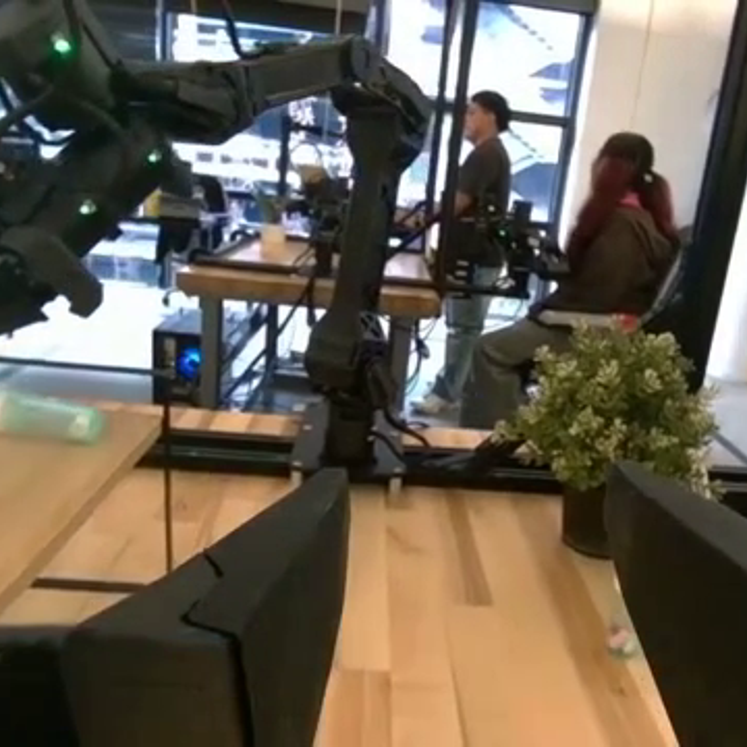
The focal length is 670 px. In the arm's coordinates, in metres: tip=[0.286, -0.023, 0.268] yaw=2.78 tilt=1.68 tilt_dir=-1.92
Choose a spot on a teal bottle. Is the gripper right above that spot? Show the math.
Teal bottle: pixel (46, 416)
Spot straight below the gripper: below the image
Error right in the image ~ -0.242 m
Error up in the image ~ 0.316 m
Image right, in the arm's axes = (cos(yaw), sin(yaw)) = (cos(2.78), sin(2.78)) = (-0.935, 0.354)
Image up, in the arm's axes = (-sin(yaw), cos(yaw)) = (-0.354, -0.935)
Move = error right * image right + error up * image up = -0.242 * (-0.935, 0.354) + 0.316 * (-0.354, -0.935) = (0.114, -0.381) m
New position = tip + move = (0.286, -0.023) + (0.114, -0.381) = (0.400, -0.404) m
Distance to move = sqrt(0.114**2 + (-0.381)**2) = 0.398 m
Lined up (within 0.02 m)? 0.398 >= 0.02, so no
